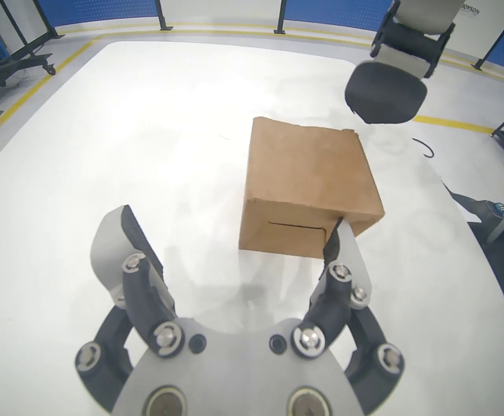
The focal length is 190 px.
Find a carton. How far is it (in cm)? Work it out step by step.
Location: (311, 177)
Edge pixels: (246, 182), (380, 199)
Span in the image = sqrt((380 - 246)^2 + (199 - 182)^2) = 135 px
True span ≈ 8.0 cm
Distance from the camera = focal length * true span / span in the image = 190 * 8.0 / 135 = 11.3 cm
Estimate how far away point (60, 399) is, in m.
0.10
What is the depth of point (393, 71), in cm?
12.9
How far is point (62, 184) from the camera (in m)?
0.20
